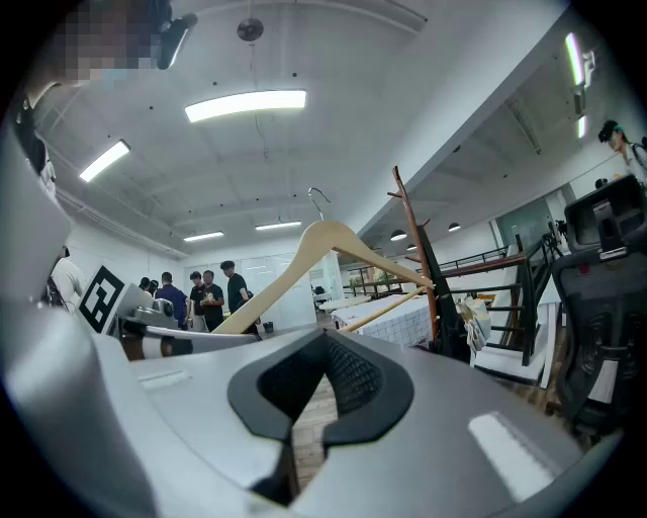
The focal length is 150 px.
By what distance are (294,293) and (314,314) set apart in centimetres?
90.2

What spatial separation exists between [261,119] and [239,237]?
145.70 inches

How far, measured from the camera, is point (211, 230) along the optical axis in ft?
14.237

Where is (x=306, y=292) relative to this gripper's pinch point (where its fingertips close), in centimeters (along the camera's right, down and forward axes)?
(-65.1, 110.3, 457.6)

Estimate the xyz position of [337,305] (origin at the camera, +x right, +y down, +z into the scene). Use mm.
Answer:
(159, 829, 2507)

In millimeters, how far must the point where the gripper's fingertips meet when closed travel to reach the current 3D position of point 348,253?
124

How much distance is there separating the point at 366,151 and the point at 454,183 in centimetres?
356.9

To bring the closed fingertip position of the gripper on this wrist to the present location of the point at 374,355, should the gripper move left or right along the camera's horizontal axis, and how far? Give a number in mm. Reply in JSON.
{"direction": "right", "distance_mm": 30}

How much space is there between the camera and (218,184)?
2.913 m

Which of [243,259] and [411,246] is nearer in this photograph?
[243,259]

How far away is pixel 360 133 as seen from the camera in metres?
2.300

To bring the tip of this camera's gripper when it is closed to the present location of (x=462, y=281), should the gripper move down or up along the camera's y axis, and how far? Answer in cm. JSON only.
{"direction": "down", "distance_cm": 101.8}

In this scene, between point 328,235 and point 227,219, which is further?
point 227,219

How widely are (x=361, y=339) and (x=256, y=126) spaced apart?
308.1 centimetres

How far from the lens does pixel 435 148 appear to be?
115.5 cm

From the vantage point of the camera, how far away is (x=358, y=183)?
287.5 cm

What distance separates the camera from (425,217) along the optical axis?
555.1 cm

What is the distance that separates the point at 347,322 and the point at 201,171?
3.817m

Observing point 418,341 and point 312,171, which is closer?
point 418,341

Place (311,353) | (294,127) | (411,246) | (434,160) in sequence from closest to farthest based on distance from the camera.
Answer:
(311,353), (434,160), (294,127), (411,246)

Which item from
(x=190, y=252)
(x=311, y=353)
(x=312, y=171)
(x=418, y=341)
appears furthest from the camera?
(x=190, y=252)

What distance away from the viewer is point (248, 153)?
2.386 m

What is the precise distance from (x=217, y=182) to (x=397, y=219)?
5.854 meters

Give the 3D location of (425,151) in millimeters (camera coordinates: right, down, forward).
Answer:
(1054, -1138, 1291)

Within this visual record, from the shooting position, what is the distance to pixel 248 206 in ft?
12.866

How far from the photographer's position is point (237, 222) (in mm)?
4444

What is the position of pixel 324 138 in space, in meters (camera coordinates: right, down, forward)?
(-0.071, -2.198, 2.420)
